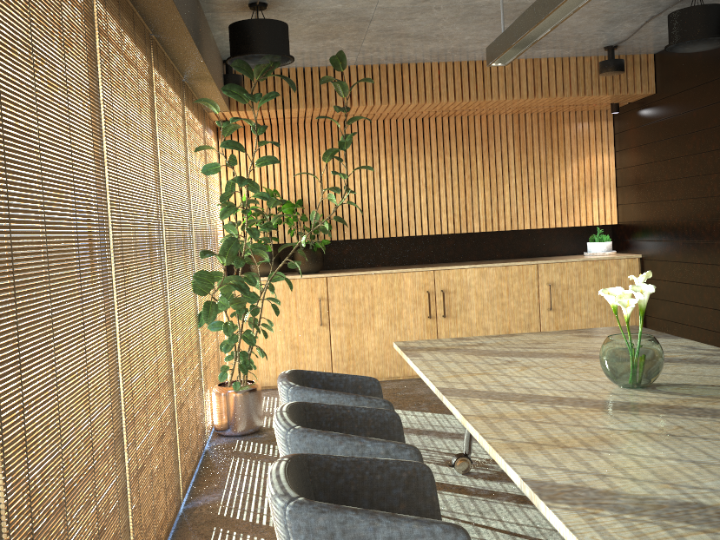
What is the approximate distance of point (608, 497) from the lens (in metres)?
2.27

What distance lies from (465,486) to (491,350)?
958 mm

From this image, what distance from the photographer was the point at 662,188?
8438 mm

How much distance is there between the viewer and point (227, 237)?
6.39m

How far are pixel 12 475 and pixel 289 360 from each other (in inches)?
261

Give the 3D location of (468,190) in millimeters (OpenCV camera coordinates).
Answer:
(1335, -978, 9458)

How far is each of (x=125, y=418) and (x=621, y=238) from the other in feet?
24.6

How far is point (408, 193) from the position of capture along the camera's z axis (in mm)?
9388

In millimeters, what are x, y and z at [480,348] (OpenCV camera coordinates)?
(792, 515, 5061)

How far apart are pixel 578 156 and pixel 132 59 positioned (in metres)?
6.66

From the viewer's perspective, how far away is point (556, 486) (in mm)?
2382

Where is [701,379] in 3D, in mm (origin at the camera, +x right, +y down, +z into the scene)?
(1662, 535, 3759)

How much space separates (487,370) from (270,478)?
199 centimetres

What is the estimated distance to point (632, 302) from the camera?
3.65 meters

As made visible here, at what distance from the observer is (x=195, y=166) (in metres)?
6.89

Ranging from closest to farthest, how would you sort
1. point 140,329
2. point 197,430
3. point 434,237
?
point 140,329
point 197,430
point 434,237

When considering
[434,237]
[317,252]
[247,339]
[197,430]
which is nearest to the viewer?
[197,430]

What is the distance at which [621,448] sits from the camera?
2.73 meters

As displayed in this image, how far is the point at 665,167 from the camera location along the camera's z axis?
833 cm

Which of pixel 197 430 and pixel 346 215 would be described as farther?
pixel 346 215

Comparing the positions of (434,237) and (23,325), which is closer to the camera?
(23,325)

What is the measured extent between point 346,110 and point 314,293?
269cm

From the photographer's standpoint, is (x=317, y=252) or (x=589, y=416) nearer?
(x=589, y=416)
